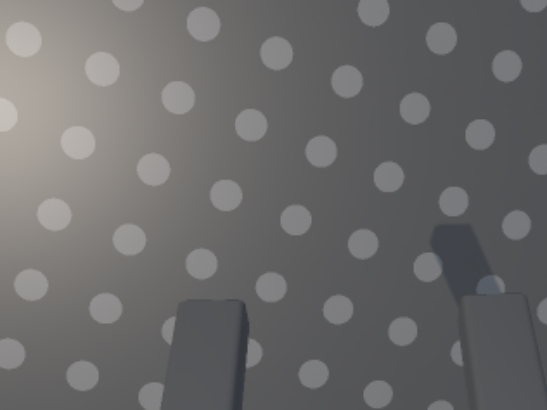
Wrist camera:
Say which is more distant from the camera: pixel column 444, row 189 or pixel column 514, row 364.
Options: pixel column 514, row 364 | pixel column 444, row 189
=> pixel column 444, row 189
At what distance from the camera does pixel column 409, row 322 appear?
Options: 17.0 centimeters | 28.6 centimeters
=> 28.6 centimeters
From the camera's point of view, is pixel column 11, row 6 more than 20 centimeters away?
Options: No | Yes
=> Yes
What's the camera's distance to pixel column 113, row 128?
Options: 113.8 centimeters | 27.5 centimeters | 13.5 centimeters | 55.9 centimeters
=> 27.5 centimeters
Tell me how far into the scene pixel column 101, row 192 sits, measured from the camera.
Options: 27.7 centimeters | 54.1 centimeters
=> 27.7 centimeters
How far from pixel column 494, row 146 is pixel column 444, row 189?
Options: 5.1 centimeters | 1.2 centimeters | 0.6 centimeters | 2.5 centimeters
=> 2.5 centimeters
